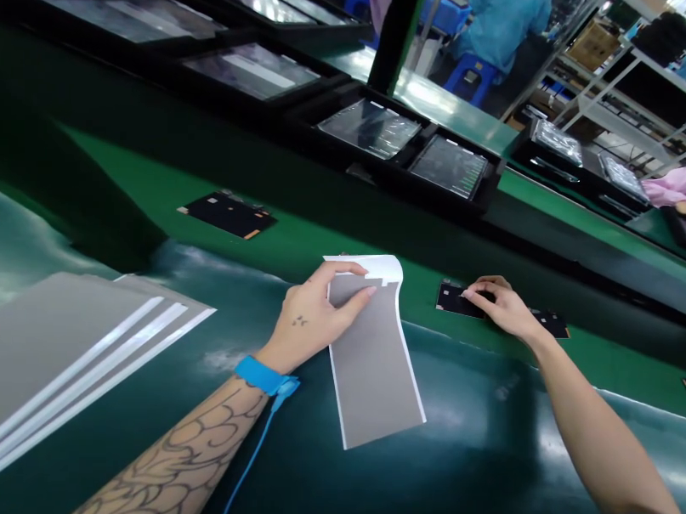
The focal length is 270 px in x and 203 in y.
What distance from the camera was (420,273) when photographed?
1.369 feet

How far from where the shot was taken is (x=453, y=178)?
1.805ft

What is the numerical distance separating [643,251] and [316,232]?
91.5cm

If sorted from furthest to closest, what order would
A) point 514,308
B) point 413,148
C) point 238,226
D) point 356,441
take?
point 413,148 → point 238,226 → point 514,308 → point 356,441

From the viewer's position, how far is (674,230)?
0.636 meters

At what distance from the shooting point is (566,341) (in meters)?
0.363

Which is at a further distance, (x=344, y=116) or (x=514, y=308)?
(x=344, y=116)

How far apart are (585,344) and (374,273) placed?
1.422 feet

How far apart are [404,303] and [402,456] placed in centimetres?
23.8

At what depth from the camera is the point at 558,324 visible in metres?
0.381

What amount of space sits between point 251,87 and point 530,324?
72.3 centimetres

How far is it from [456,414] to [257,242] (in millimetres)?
396

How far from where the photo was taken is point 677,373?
341 mm

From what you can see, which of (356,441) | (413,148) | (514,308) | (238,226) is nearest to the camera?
(356,441)

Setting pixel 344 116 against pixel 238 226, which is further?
pixel 344 116

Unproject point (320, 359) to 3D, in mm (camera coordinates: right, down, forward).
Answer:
(-25, 160, 328)

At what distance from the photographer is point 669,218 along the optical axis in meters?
0.674

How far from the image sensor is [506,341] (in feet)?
1.153

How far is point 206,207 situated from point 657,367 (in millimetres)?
892

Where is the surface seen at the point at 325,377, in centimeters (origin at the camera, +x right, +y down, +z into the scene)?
(-2.1, 18.4, 31.7)

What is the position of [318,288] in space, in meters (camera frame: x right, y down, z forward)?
(-0.023, 0.044, 0.296)

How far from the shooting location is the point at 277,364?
279mm
